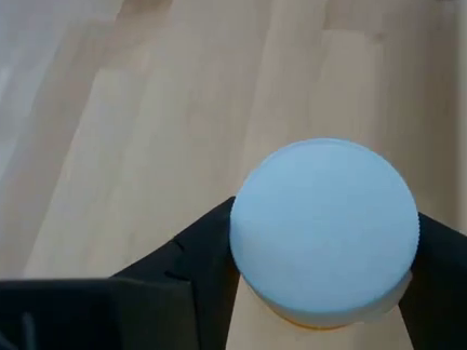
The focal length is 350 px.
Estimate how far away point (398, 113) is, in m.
0.260
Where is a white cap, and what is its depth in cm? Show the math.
Position in the image: (324, 220)
Edge pixels: (230, 232), (418, 232)
Apparent span = 418 - 230 = 188 px
True span: about 4.4 cm
Distance = focal length * true span / apparent span = 350 * 4.4 / 188 = 8.2 cm
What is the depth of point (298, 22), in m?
0.296
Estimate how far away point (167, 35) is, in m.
0.305
